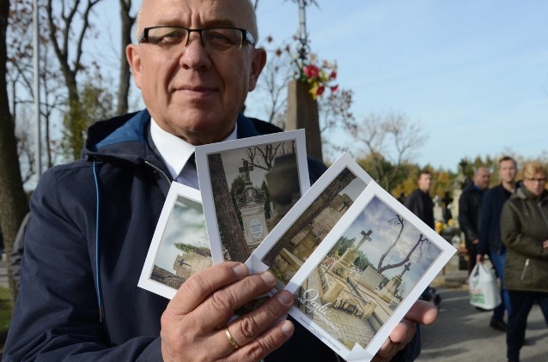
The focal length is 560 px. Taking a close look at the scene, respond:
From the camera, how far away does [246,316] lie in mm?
1000

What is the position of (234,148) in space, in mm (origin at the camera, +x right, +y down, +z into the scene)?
(-77, -64, 1114)

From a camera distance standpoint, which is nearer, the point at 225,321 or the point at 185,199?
the point at 225,321

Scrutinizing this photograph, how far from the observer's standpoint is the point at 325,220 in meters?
1.14

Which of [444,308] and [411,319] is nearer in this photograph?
[411,319]

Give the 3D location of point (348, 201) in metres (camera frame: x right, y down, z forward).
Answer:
(0.16, 0.04, 1.16)

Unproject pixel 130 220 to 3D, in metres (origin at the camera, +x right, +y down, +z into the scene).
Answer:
(-0.35, 0.10, 1.38)

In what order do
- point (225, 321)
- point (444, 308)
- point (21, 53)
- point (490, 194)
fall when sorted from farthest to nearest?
1. point (21, 53)
2. point (444, 308)
3. point (490, 194)
4. point (225, 321)

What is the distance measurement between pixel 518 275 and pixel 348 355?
5.09 meters

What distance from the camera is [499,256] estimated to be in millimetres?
7112

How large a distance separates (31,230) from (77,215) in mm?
136

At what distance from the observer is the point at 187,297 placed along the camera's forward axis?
97 centimetres

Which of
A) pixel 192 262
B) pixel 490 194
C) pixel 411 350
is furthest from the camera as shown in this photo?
pixel 490 194

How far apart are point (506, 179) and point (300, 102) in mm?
2859

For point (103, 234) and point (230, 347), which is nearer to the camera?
point (230, 347)

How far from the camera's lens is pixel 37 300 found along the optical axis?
49.0 inches

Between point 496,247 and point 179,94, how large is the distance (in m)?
6.59

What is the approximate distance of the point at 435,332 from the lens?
7.96 m

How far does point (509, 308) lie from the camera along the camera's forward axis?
20.6ft

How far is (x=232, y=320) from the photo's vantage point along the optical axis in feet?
3.38

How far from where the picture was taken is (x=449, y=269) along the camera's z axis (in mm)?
13942

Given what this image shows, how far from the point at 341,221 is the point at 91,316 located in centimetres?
61

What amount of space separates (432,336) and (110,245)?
719 centimetres
